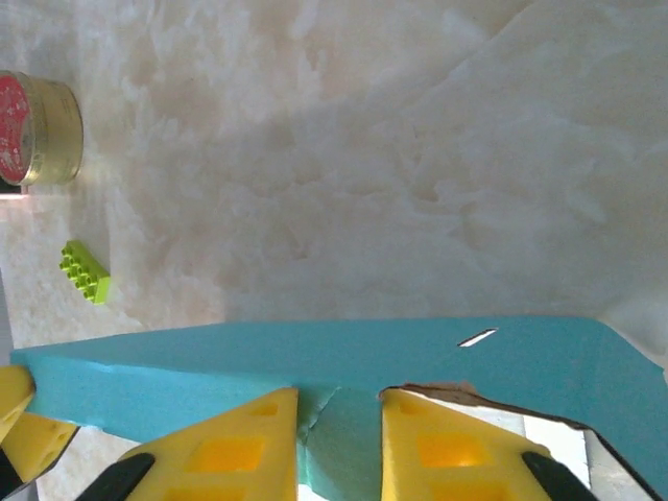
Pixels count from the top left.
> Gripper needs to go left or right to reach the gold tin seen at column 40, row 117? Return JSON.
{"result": "left"}
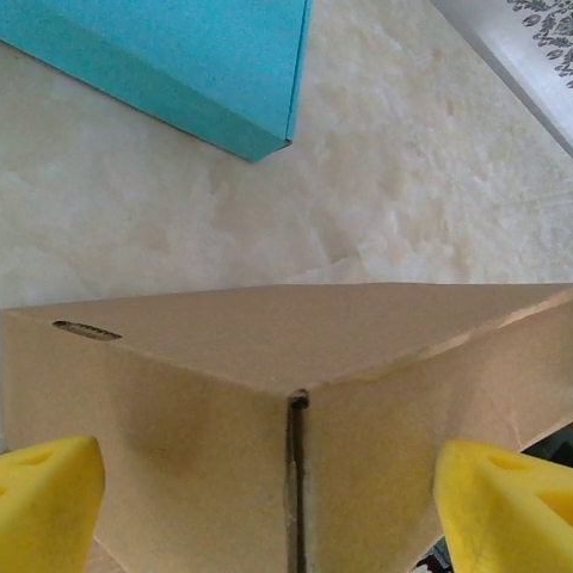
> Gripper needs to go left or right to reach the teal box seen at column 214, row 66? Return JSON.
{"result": "left"}
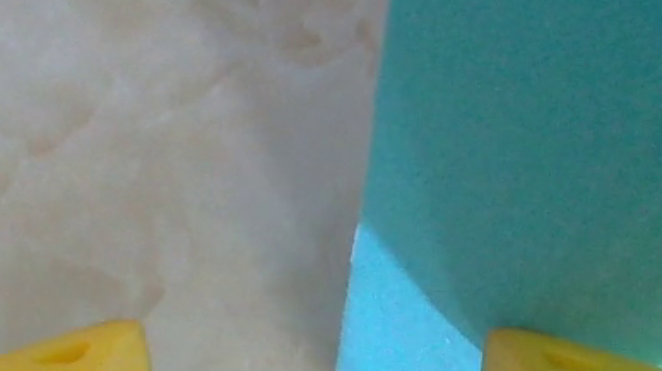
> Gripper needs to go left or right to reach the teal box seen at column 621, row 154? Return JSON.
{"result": "right"}
